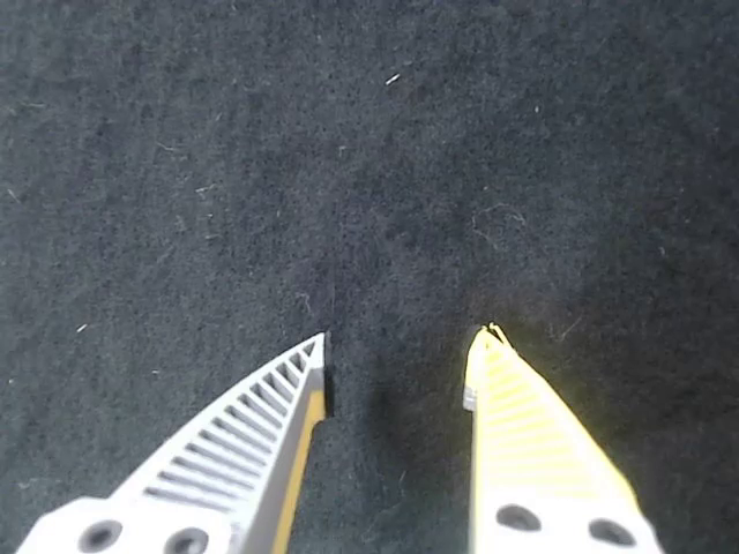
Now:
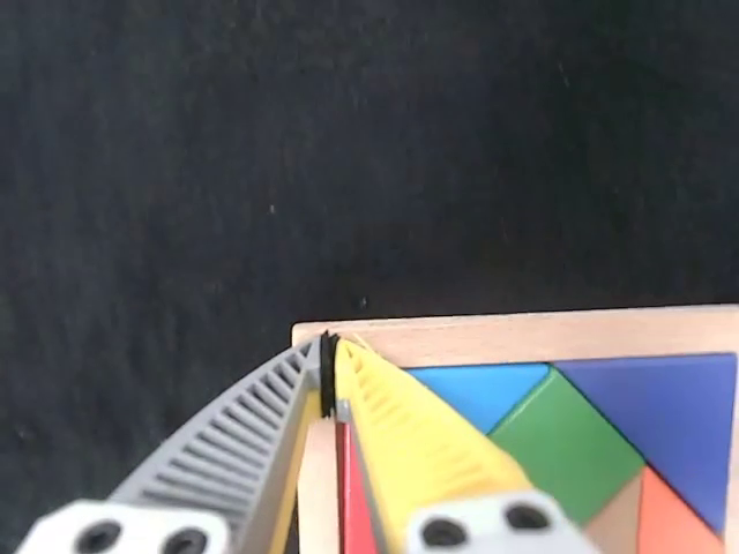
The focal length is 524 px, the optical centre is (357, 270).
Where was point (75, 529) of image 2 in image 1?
on the gripper
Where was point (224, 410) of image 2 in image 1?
on the gripper
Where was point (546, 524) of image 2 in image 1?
on the gripper
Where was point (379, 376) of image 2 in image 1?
moved
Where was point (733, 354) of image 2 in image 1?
out of view
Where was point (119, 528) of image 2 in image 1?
on the gripper
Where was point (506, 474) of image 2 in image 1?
on the gripper
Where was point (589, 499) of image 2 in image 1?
out of view
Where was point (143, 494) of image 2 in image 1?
on the gripper
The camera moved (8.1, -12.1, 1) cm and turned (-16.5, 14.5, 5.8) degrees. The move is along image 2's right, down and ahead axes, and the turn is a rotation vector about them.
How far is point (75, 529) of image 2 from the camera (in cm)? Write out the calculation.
Match in image 1: it moves with the camera, so can't triangulate
Depth ≈ 7.0 cm
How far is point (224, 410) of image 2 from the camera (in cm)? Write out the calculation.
Match in image 1: it moves with the camera, so can't triangulate
Depth ≈ 10.0 cm
